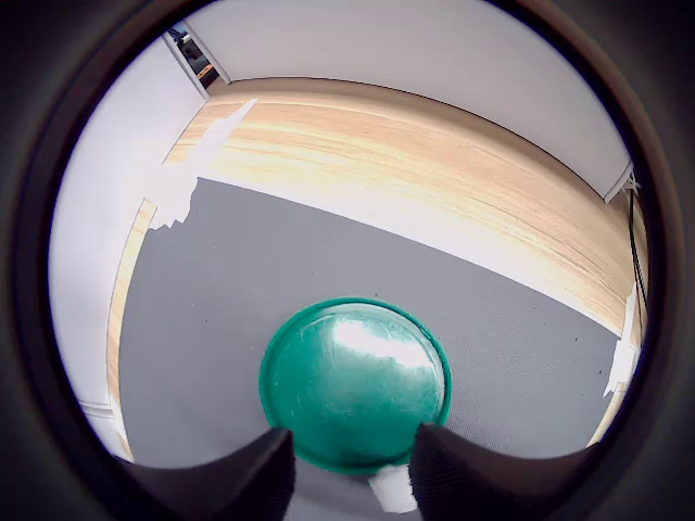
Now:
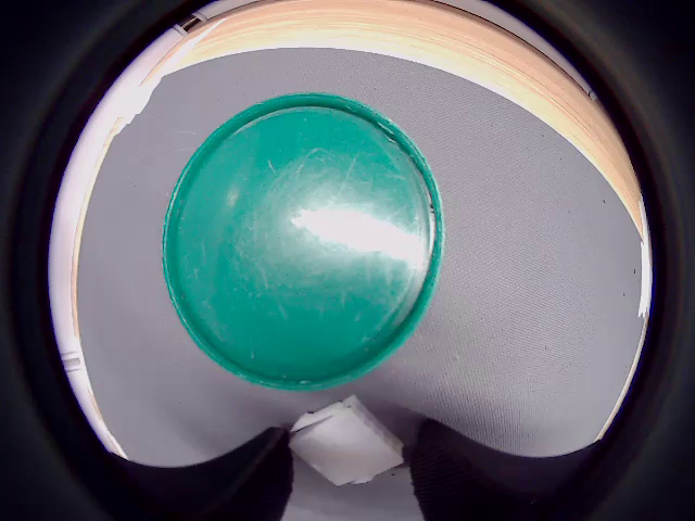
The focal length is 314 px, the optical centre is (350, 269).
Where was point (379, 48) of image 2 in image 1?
[423, 233]
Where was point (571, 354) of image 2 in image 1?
[524, 442]
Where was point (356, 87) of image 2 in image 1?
[404, 287]
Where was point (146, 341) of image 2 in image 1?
[232, 439]
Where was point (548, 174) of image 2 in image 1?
[528, 341]
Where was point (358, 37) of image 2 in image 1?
[406, 213]
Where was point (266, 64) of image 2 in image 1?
[326, 236]
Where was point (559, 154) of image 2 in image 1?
[543, 320]
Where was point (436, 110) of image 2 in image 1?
[458, 309]
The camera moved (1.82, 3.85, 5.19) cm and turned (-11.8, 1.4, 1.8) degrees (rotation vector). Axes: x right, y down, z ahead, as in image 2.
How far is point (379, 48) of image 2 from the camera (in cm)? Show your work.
Match in image 1: (423, 233)
Lens distortion: too large to triangulate
Depth ≈ 8.2 cm
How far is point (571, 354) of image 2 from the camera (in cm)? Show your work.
Match in image 1: (524, 442)
Lens distortion: too large to triangulate
Depth ≈ 6.8 cm
